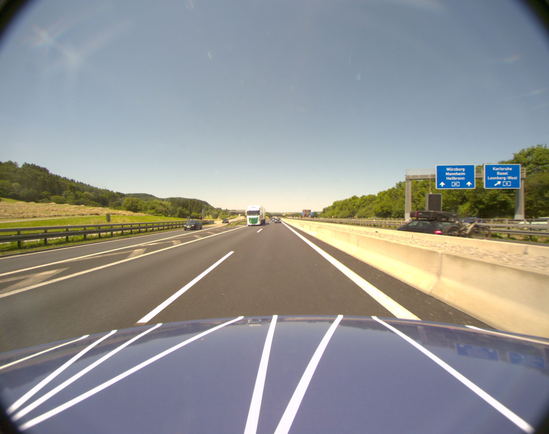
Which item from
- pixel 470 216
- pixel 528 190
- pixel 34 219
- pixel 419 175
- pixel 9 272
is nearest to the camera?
pixel 9 272

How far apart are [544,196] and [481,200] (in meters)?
8.87

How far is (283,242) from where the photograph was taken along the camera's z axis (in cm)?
1258

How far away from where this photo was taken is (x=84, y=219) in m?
37.0

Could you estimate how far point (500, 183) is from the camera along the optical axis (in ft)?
91.9

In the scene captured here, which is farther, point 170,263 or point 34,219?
point 34,219

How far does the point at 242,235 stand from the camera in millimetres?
17676

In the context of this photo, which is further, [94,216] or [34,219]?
[94,216]

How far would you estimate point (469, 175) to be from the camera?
2799 cm

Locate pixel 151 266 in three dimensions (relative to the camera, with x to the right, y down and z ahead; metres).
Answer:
(-4.53, 1.71, 7.05)

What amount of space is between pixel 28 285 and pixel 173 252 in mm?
4941

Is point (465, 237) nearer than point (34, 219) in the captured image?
Yes

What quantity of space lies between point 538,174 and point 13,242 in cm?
5947

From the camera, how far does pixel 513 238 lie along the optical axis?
21.4 ft

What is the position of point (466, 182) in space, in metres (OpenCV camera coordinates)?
(27.81, -5.30, 28.02)

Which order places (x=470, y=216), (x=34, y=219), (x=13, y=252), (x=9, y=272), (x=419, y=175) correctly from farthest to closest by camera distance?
(x=34, y=219), (x=419, y=175), (x=13, y=252), (x=470, y=216), (x=9, y=272)

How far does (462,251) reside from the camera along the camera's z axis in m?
5.61

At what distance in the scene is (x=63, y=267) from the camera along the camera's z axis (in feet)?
24.1

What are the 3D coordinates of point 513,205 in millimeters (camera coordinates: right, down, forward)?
(38863, -2265, 31487)

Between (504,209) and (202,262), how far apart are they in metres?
50.6

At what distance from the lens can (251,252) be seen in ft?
30.1

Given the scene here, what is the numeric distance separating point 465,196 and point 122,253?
6324cm

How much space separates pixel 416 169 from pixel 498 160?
3869 cm
